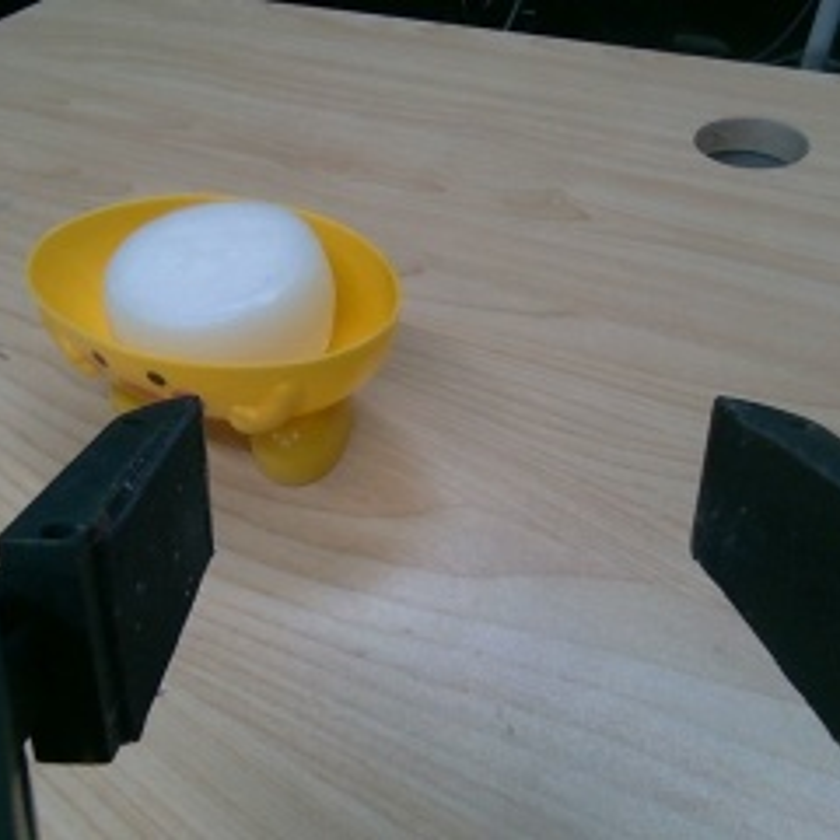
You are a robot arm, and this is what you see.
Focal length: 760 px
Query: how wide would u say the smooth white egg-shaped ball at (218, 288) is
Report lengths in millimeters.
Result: 63
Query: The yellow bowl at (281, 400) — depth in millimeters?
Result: 202
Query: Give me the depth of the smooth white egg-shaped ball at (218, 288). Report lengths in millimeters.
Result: 206
